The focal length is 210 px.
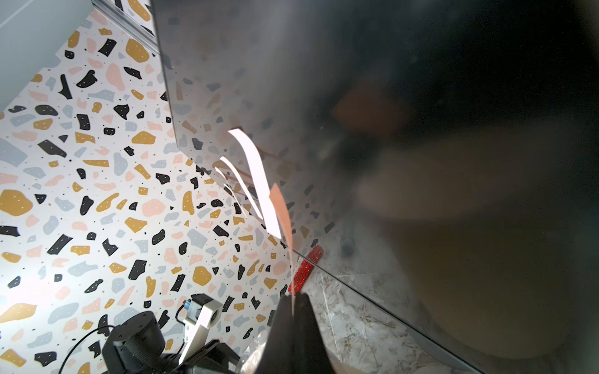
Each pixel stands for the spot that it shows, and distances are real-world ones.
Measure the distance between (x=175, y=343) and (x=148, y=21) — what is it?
3.071 ft

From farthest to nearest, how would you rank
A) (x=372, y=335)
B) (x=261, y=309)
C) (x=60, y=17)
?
(x=261, y=309), (x=60, y=17), (x=372, y=335)

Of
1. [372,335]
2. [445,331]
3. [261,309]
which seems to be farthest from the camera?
[261,309]

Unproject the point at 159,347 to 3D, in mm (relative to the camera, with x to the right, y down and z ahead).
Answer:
(-221, 245, 340)

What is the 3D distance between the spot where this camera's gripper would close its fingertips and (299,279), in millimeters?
691

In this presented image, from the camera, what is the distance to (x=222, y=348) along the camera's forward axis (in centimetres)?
35.7

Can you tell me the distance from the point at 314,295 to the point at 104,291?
2.020 feet

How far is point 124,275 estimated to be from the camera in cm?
62.5

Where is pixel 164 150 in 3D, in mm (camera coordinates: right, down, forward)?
(-433, -109, 694)

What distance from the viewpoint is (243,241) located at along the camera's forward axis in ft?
2.62

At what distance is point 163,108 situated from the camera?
2.287 ft

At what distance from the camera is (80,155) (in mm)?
595

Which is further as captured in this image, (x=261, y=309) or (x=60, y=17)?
(x=261, y=309)

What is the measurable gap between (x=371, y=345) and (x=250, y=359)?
0.971ft

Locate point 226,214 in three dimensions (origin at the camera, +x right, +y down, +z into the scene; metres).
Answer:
(-0.255, 0.101, 0.777)

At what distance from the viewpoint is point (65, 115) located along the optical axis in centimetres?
58.5

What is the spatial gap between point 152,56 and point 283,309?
0.88 m

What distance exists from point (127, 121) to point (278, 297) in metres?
0.79

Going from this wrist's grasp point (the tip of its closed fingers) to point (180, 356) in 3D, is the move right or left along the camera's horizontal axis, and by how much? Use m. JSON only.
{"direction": "left", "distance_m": 0.188}

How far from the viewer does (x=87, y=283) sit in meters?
0.58

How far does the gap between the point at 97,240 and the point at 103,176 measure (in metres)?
0.17

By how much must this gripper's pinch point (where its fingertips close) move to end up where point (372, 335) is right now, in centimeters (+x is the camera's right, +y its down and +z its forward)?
(17.7, 27.1, 38.5)

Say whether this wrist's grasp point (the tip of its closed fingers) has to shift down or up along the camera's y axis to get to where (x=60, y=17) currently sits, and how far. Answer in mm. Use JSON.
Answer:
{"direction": "up", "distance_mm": 455}

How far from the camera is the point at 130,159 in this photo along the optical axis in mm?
650

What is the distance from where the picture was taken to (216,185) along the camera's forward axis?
2.512 feet

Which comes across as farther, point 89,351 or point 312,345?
point 89,351
